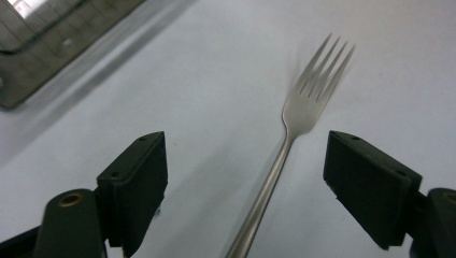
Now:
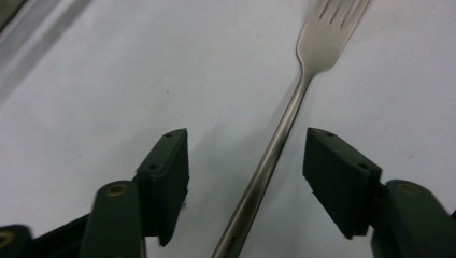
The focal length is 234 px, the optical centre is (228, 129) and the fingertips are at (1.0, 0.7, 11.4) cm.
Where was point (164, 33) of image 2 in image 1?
[175, 96]
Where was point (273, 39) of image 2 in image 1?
[264, 106]
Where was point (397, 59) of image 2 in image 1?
[361, 127]
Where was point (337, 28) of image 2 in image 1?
[313, 101]
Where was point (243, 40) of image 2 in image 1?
[239, 105]
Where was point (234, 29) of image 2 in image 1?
[233, 97]
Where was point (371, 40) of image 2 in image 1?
[340, 112]
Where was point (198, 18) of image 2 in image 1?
[204, 86]
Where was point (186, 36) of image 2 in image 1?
[193, 99]
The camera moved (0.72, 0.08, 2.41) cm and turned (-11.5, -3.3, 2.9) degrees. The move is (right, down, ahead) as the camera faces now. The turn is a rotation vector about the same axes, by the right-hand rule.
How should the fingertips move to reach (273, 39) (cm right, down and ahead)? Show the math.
Same point in image 1: (264, 106)
Lens distortion: small
Without the rotation = (264, 106) rotated by (11.5, 3.3, -2.9) degrees = (277, 54)
Parallax in y = 54 - 39 = 15 px
Pixels from centre = 54 - 129 = -75 px
Depth = (focal length * move down - pixels from centre * move ahead) / parallax = (234 * 0.08 - (-75) * 2.41) / 15 = (18.72 - (-180.75)) / 15 = 199.47 / 15 = 13.3 cm
Right of the camera = (x - centre x) * depth / focal length = (273 - 228) * 13.3 / 234 = 2.6 cm
Down from the camera = (y - centre y) * depth / focal length = (39 - 129) * 13.3 / 234 = -5.1 cm
From the fingertips = (right, down, depth) - fingertips = (2.6, -5.1, 13.3) - (1.0, 0.7, 11.4) = (1.6, -5.8, 1.9) cm
Between the fingers? no
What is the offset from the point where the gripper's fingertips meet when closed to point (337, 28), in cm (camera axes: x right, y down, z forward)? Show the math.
Same point in image 1: (313, 101)
Lens distortion: small
Without the rotation = (313, 101) rotated by (11.5, 3.3, -2.9) degrees = (330, 45)
Parallax in y = 45 - 28 = 17 px
Pixels from centre = 45 - 129 = -84 px
Depth = (focal length * move down - pixels from centre * move ahead) / parallax = (234 * 0.08 - (-84) * 2.41) / 17 = (18.72 - (-202.44)) / 17 = 221.16 / 17 = 13.0 cm
Right of the camera = (x - centre x) * depth / focal length = (337 - 228) * 13.0 / 234 = 6.1 cm
Down from the camera = (y - centre y) * depth / focal length = (28 - 129) * 13.0 / 234 = -5.6 cm
From the fingertips = (right, down, depth) - fingertips = (6.1, -5.6, 13.0) - (1.0, 0.7, 11.4) = (5.1, -6.3, 1.6) cm
Between the fingers? no
